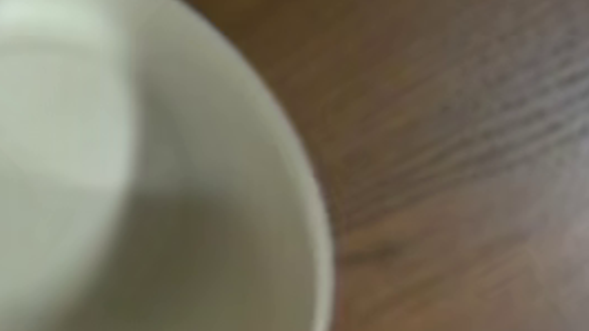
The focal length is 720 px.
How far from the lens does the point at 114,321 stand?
241 mm

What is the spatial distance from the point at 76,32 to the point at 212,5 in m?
0.041

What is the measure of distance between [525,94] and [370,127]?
4.5 centimetres

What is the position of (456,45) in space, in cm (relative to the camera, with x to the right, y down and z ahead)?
(4.5, -3.5, 21.8)

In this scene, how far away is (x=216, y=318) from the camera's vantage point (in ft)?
0.746

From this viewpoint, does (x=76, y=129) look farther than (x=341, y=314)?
No

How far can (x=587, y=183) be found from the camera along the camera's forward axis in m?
0.237

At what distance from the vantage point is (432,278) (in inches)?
9.67

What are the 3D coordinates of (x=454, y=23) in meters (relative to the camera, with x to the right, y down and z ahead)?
(0.044, -0.041, 0.216)

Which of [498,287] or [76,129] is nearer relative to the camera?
[76,129]

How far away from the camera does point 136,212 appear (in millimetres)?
230

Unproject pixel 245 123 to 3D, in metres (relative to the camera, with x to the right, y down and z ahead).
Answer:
(-0.016, -0.013, 0.222)

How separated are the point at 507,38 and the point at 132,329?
0.148 meters

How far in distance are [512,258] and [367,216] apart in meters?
0.048

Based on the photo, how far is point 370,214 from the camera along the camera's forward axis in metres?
0.236

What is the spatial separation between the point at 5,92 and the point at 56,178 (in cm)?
3.2

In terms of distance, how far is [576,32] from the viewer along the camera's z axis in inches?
8.65

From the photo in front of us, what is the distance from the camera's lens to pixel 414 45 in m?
0.218

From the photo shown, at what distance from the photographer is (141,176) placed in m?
0.226

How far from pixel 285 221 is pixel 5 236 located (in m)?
0.093
